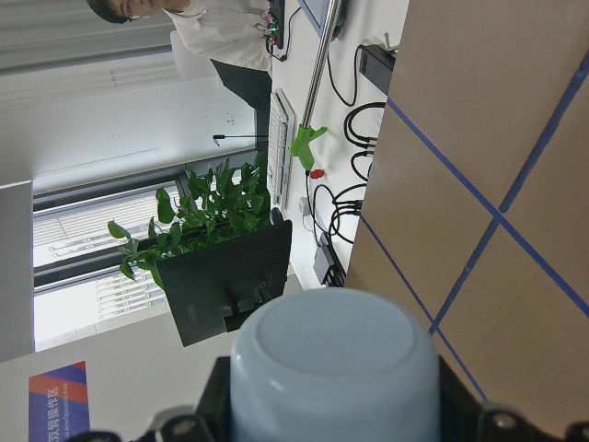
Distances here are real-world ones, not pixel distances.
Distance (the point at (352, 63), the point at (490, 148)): 44.1 cm
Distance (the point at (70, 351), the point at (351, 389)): 282.5 cm
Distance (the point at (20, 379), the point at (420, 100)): 269.0 cm
